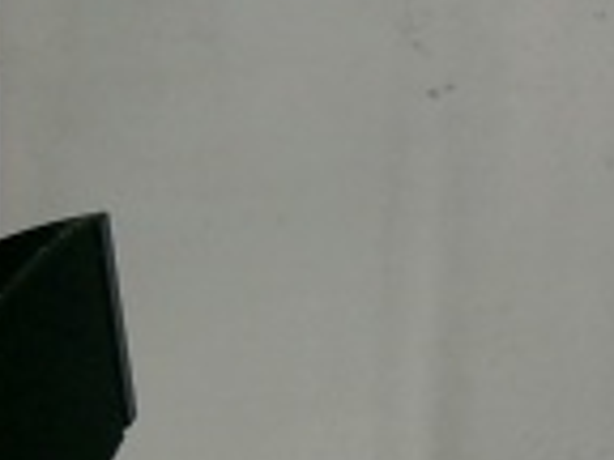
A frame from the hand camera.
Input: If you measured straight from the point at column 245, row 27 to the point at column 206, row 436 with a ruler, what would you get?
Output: ~114 millimeters.
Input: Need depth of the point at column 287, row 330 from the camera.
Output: ~264 millimeters.
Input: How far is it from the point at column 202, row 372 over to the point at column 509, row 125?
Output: ~110 millimeters.
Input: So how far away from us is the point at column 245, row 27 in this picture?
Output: ~267 millimeters.
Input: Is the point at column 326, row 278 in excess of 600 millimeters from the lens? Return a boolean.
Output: False
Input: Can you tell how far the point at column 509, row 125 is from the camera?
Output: ~260 millimeters.
